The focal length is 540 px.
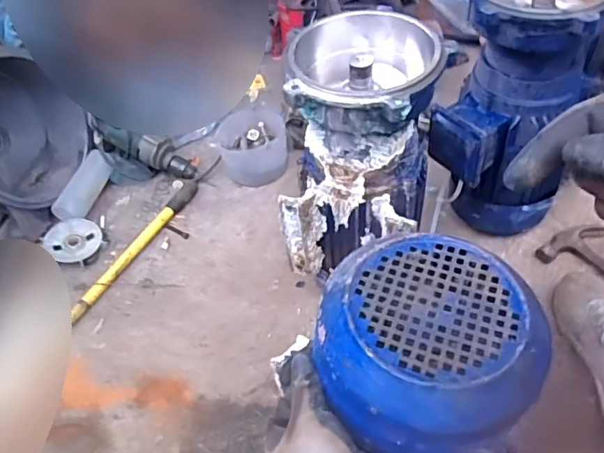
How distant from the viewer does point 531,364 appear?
392mm

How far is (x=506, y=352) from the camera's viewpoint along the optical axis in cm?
38.8

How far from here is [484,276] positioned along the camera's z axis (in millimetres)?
436

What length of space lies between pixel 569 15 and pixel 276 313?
2.063 ft

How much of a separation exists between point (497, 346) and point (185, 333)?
0.654 metres

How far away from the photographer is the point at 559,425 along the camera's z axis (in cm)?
79.5

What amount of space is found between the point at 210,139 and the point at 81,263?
42.7 cm

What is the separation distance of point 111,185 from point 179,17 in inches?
22.19

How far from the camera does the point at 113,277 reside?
3.351ft

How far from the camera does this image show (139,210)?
1.160 m

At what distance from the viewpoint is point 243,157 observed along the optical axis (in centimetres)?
112.5

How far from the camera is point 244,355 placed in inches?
35.60

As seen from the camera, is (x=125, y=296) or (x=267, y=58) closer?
(x=125, y=296)

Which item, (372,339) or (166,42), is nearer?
(372,339)

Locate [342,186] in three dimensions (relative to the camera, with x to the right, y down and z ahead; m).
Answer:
(0.054, -0.053, 0.712)

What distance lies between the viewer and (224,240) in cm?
107.9

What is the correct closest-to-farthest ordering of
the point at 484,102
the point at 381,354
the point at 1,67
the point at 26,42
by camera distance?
the point at 381,354, the point at 484,102, the point at 1,67, the point at 26,42

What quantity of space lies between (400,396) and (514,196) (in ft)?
2.062

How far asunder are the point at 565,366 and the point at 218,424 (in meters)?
0.544

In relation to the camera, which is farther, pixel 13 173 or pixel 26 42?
pixel 26 42

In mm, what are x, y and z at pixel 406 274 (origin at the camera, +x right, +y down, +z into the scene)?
(87, 39, 442)

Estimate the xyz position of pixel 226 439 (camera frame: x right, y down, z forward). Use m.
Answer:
(-0.115, 0.323, 0.814)

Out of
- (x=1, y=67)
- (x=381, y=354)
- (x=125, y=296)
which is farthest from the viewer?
(x=1, y=67)
